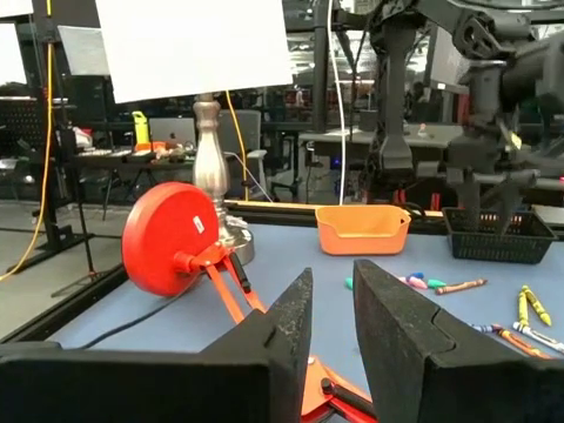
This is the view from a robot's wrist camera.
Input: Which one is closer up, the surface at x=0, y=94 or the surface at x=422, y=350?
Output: The surface at x=422, y=350.
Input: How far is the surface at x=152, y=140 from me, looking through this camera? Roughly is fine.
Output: About 2.5 metres.
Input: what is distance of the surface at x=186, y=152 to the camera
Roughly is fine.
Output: About 2.2 metres.
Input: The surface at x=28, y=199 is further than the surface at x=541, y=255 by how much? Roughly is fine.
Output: About 3.4 metres.
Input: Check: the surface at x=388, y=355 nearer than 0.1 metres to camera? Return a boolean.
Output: True
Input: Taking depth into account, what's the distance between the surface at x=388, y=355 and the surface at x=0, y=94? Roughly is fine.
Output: About 2.8 metres.
